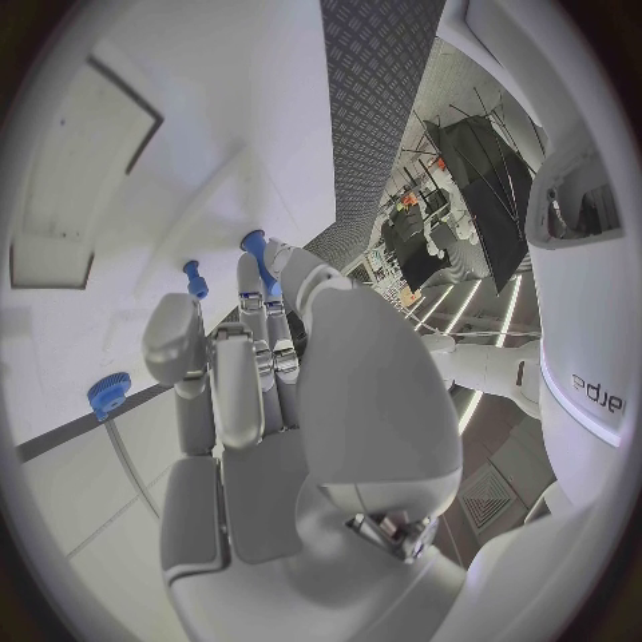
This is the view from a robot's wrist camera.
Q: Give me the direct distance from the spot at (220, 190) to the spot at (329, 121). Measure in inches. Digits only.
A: 2.8
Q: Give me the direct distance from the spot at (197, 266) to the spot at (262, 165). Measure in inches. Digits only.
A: 2.9
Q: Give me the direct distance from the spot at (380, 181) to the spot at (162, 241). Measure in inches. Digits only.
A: 9.3
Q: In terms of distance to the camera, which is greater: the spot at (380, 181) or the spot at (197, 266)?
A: spot at (380, 181)
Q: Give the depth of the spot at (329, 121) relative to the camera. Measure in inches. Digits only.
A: 3.2
